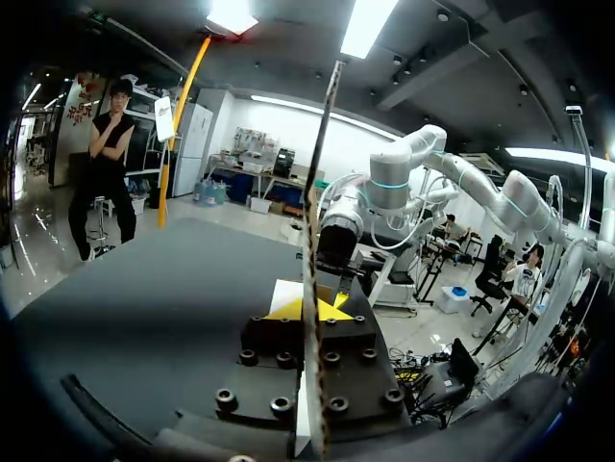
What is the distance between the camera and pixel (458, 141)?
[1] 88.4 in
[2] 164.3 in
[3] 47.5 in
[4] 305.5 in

[2]

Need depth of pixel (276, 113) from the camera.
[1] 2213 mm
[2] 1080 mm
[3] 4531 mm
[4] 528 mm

[3]

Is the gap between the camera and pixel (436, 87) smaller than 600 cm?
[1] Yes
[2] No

[1]

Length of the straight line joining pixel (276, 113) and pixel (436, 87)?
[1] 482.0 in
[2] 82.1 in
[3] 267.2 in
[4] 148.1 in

[4]

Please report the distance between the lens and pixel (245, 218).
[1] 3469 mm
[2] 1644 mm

[1]

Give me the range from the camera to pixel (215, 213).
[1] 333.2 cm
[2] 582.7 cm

[1]

